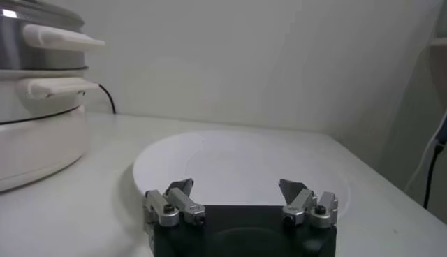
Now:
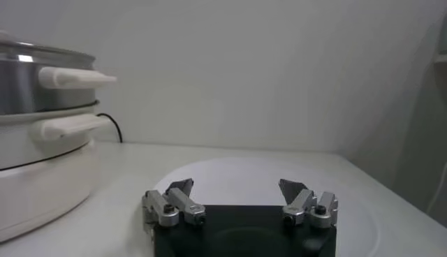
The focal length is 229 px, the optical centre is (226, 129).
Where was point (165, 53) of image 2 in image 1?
[159, 23]
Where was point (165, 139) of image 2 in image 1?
[157, 111]
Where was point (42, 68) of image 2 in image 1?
[27, 25]
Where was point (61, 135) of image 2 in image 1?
[48, 95]
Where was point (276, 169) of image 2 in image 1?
[263, 142]
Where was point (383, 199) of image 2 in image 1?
[363, 174]
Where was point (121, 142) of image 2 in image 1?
[114, 113]
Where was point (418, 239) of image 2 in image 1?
[387, 208]
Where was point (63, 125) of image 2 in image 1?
[50, 84]
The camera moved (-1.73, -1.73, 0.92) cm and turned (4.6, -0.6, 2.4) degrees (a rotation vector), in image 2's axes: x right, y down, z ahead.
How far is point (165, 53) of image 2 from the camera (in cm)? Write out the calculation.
In image 1: (159, 23)
Lens distortion: small
Without the rotation = (159, 23) rotated by (-4.6, 0.6, -2.4) degrees = (160, 48)
Parallax in x = 160 - 165 = -5 px, too small to triangulate
Depth ≈ 60.7 cm
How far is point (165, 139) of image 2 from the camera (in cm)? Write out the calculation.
In image 1: (157, 111)
Lens distortion: small
Without the rotation = (157, 111) rotated by (-4.6, 0.6, -2.4) degrees = (159, 132)
Parallax in y = 132 - 139 = -7 px, too small to triangulate
Depth ≈ 66.0 cm
